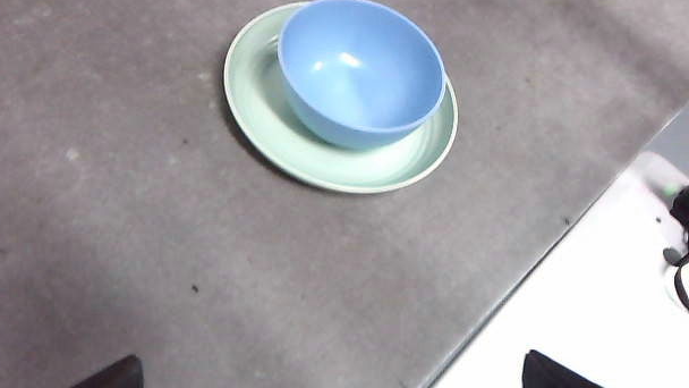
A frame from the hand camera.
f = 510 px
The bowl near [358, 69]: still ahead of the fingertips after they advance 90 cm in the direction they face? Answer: No.
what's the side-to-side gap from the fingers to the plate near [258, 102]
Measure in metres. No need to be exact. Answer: 0.06 m left.
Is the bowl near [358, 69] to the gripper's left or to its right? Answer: Right.
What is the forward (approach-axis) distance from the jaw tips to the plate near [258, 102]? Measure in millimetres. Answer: 338 mm.
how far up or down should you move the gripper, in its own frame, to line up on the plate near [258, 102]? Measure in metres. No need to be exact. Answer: 0.03 m up.
